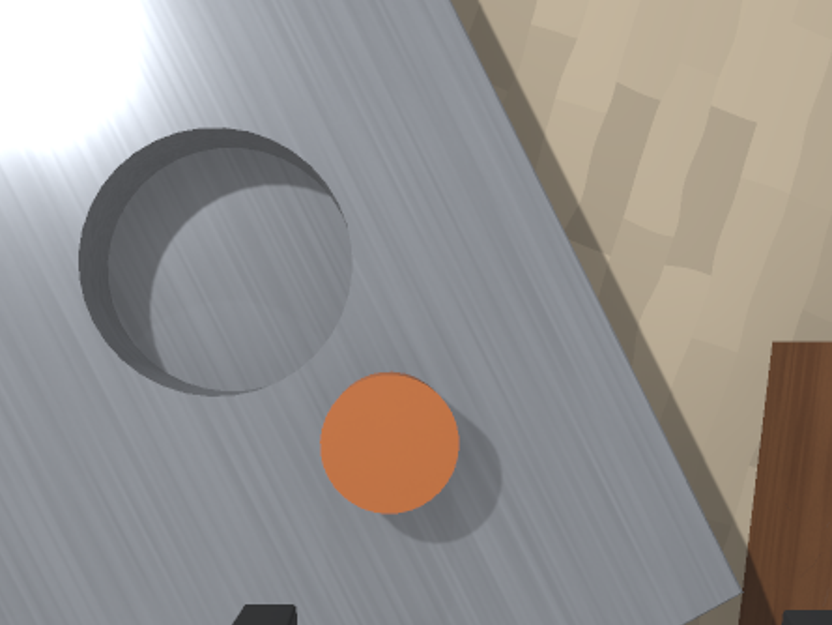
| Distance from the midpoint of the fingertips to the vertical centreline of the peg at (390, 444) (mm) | 29 mm |
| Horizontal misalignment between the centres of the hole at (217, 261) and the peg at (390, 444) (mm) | 45 mm |
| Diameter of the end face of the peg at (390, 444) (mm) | 24 mm |
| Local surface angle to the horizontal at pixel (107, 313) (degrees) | 89 deg |
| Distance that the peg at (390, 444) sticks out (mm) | 14 mm |
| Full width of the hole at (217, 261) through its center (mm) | 50 mm |
